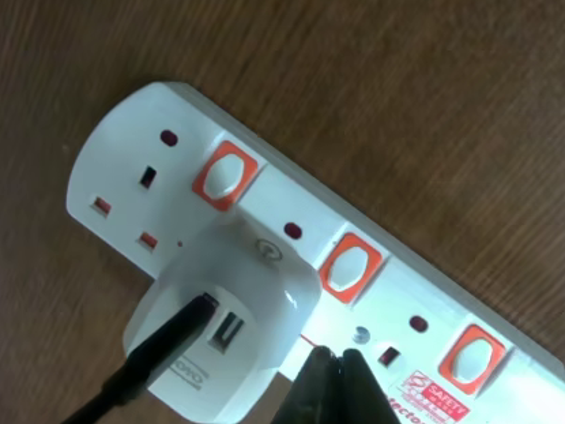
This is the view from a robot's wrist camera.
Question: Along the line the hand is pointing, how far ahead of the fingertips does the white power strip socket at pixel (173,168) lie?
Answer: 8 cm

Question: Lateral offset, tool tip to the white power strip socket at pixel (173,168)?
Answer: left: 6 cm

